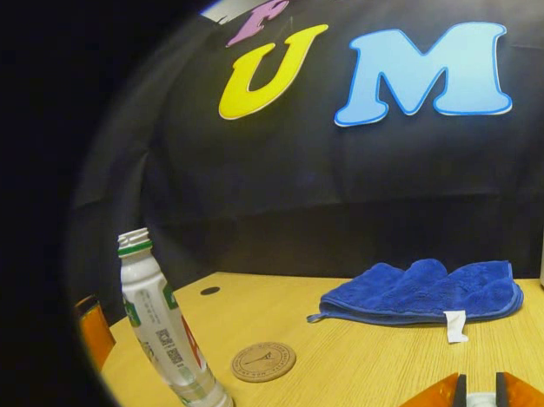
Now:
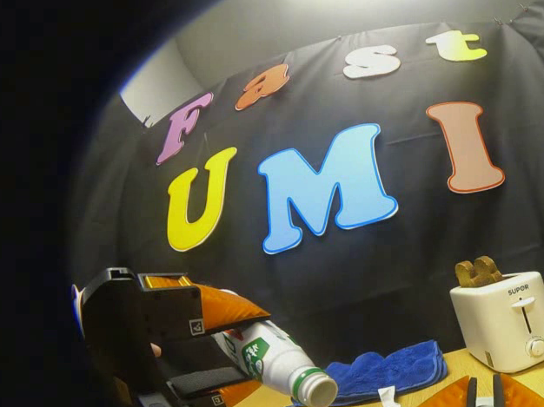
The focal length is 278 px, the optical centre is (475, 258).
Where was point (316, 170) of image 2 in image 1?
[422, 52]
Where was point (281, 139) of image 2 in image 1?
[384, 21]
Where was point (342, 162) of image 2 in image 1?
[455, 51]
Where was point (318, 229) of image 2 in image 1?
[410, 108]
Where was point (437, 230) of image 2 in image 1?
out of view
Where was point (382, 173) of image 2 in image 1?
[501, 70]
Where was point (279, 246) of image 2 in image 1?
[355, 119]
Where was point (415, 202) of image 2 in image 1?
[530, 108]
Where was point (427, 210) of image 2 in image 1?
[540, 121]
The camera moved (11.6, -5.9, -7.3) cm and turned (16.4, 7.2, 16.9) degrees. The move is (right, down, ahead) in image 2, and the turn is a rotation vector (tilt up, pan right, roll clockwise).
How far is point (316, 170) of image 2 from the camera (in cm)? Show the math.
In image 1: (422, 52)
Lens distortion: too large to triangulate
Depth ≈ 65.8 cm
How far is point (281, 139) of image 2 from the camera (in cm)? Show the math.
In image 1: (384, 21)
Lens distortion: too large to triangulate
Depth ≈ 64.0 cm
